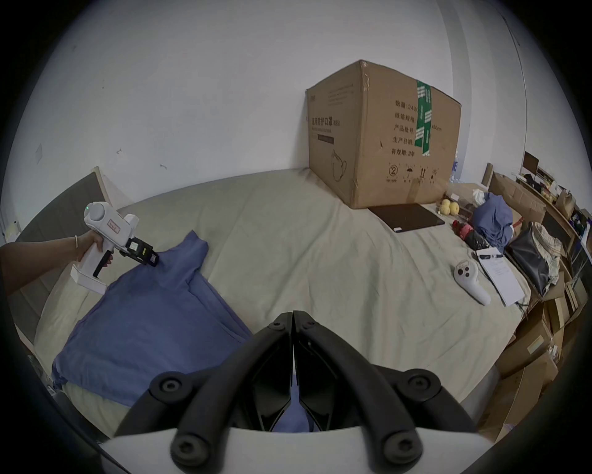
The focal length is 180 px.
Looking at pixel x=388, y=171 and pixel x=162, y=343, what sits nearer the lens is pixel x=162, y=343.
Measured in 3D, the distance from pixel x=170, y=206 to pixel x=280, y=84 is 87.9 cm.
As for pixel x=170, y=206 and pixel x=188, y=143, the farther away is pixel x=188, y=143.
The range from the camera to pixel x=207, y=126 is 78.9 cm.
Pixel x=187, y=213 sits 61.3 cm from the camera.
